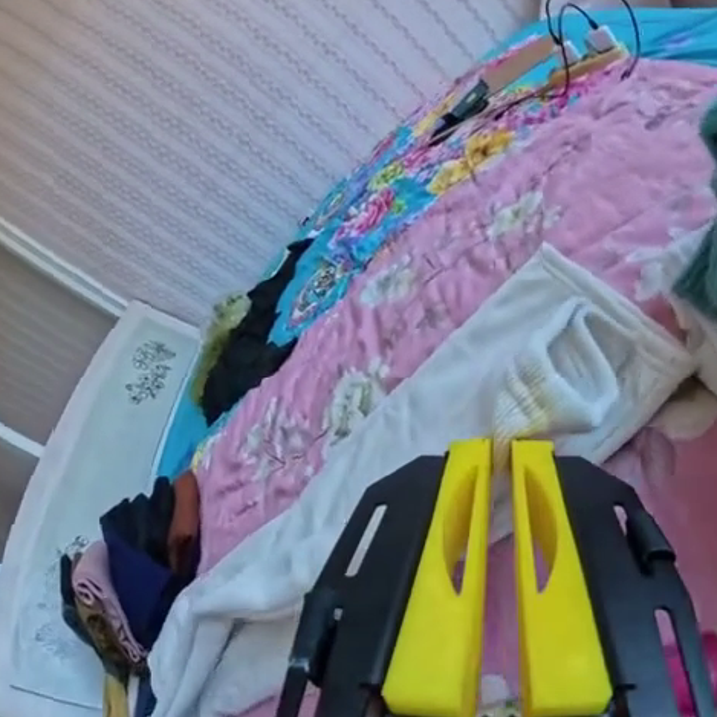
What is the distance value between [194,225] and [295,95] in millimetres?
684

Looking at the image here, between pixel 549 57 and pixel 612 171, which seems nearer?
pixel 612 171

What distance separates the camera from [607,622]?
0.052 m

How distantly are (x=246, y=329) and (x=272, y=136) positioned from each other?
83.8 centimetres

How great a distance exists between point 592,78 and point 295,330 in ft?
2.604

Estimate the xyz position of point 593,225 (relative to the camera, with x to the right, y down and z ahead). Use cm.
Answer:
(23.4, -15.0, 39.7)

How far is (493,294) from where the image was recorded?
46.5 centimetres

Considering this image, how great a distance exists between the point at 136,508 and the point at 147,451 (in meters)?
0.763

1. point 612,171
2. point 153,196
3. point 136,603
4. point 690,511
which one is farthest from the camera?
point 153,196

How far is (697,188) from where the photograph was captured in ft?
1.017

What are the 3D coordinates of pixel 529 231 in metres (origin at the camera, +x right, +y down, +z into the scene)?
(0.194, -0.158, 0.479)

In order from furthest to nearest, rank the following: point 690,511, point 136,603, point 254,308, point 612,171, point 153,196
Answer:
point 153,196 > point 254,308 > point 136,603 > point 612,171 > point 690,511

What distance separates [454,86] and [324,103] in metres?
0.504

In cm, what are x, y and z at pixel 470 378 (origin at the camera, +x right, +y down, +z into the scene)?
(10.0, 1.7, 38.2)

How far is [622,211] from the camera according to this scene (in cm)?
37.3

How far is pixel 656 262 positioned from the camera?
0.295 m

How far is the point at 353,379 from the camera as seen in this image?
62.1 centimetres

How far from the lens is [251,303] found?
147.2 centimetres

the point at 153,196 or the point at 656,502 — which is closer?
the point at 656,502

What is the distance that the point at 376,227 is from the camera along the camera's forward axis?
97.8 cm

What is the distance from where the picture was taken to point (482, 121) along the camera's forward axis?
88.9 centimetres

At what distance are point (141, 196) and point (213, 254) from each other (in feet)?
1.387
